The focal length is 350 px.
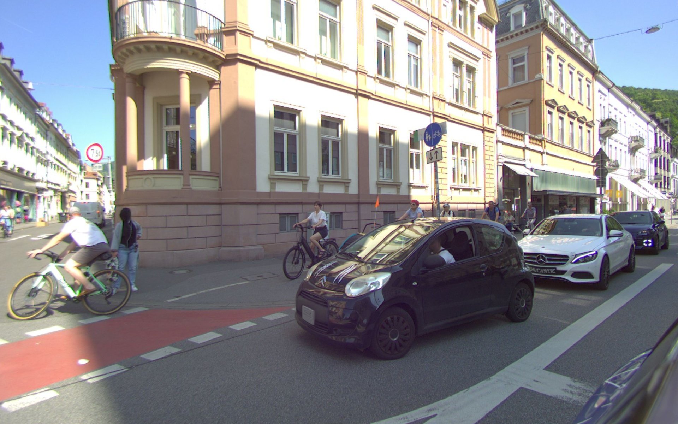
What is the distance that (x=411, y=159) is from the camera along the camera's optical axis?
1561 cm

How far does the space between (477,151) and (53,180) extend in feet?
184

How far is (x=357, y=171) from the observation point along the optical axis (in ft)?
44.2

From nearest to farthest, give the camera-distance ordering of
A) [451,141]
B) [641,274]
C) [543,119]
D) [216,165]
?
1. [641,274]
2. [216,165]
3. [451,141]
4. [543,119]

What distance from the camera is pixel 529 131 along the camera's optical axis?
23614 millimetres

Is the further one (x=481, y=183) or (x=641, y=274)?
(x=481, y=183)

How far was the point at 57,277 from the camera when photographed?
5530 millimetres

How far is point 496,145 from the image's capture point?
68.3 feet

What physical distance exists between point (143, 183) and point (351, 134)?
7.26 meters

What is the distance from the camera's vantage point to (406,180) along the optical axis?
1543 cm

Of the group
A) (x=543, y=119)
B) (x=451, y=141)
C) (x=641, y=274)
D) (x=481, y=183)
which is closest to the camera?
(x=641, y=274)

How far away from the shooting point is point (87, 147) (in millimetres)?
10623

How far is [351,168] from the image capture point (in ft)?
43.6

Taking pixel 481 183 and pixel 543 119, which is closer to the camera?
pixel 481 183

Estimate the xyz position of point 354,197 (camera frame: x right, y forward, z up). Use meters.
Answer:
(0.78, 13.36, 0.39)

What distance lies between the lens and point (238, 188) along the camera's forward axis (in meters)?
10.3

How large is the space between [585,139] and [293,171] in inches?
1260

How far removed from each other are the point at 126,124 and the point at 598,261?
11.7 meters

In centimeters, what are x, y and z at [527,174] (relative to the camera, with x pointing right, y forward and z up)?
(1294, 2351, 214)

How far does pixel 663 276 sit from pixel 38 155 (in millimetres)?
52548

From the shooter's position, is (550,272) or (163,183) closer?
(550,272)

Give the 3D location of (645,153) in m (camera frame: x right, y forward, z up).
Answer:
(44.62, 50.27, 7.58)

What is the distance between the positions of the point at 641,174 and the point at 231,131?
5301 cm
